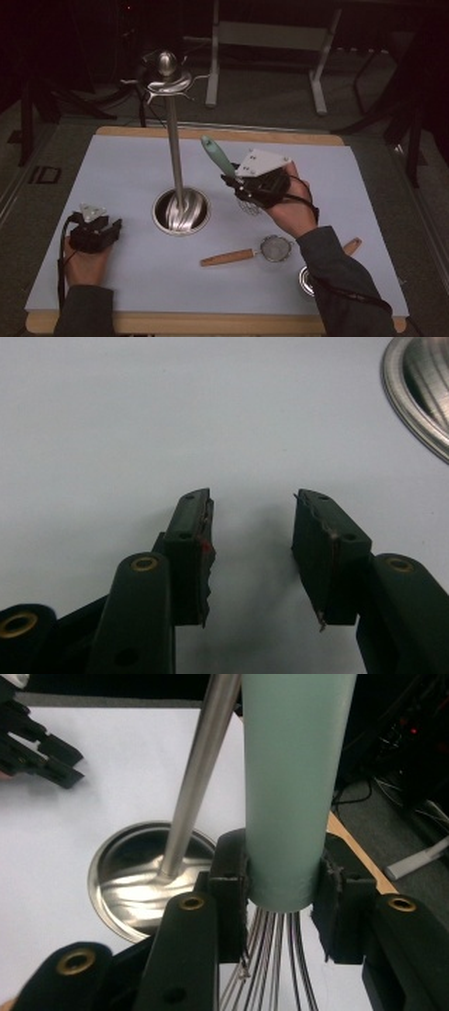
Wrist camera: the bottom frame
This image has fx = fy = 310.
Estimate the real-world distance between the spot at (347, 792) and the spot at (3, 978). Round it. ~1.7 metres
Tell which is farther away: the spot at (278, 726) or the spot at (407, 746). It's the spot at (407, 746).
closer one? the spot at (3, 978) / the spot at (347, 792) Going with the spot at (3, 978).
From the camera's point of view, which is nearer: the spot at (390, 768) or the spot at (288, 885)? The spot at (288, 885).
